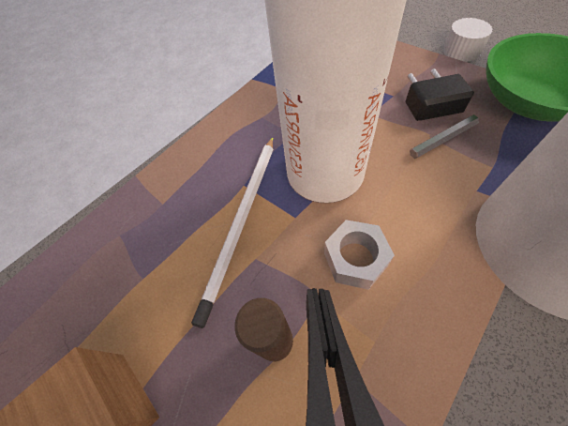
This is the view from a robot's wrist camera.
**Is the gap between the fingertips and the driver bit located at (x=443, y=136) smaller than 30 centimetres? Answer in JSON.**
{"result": true}

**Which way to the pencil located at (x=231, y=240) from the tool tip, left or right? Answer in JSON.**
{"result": "left"}

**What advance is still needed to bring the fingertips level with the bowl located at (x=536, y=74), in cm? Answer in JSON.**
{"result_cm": 15.0}

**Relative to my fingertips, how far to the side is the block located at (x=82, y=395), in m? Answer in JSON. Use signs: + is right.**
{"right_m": -0.094}

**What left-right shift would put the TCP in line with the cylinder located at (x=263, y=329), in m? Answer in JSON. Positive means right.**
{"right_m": -0.021}

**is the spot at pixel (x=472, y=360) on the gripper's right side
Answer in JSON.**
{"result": true}

